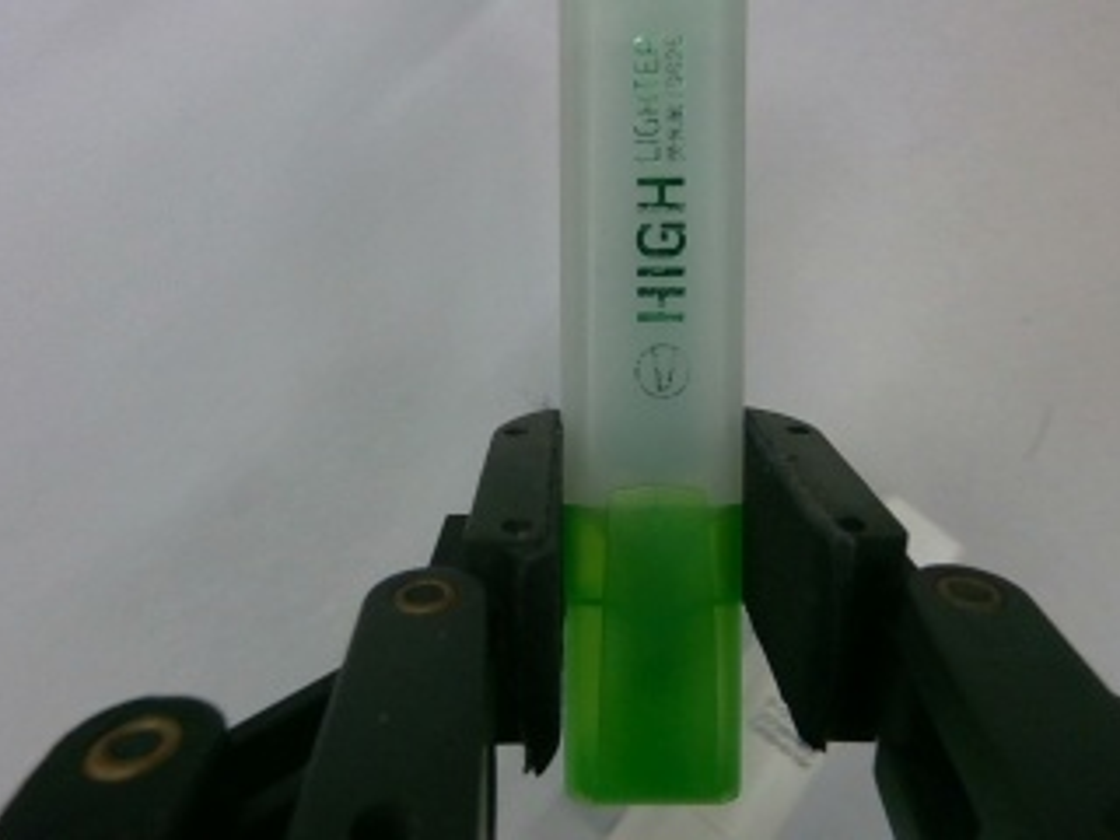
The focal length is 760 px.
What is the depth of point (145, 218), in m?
0.168
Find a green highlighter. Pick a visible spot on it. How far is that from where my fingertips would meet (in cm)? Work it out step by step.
Where the fingertips would meet: at (652, 471), depth ≈ 11.4 cm
Green highlighter: at (652, 50), depth ≈ 8.0 cm
Forward = object depth - fingertip depth = 8.0 - 11.4 = -3.4 cm
Right of the fingertips ≈ -0.3 cm
Down from the fingertips ≈ -4.6 cm
Total distance = sqrt(forward^2 + right^2 + down^2) = sqrt((-3.4)^2 + (-0.3)^2 + (-4.6)^2) = 5.7 cm
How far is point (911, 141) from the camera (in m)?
0.182
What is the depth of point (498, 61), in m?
0.179
